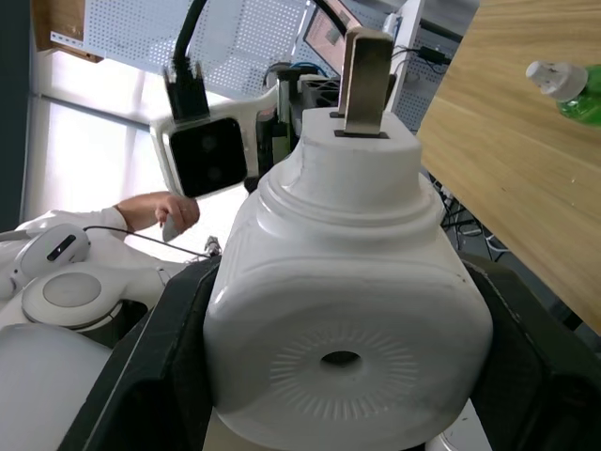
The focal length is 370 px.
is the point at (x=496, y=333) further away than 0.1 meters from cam no
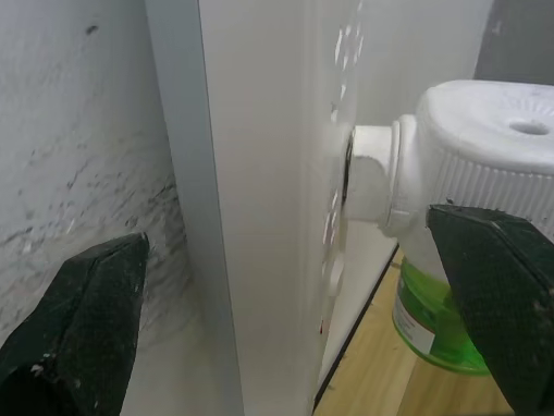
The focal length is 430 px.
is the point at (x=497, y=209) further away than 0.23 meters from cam no
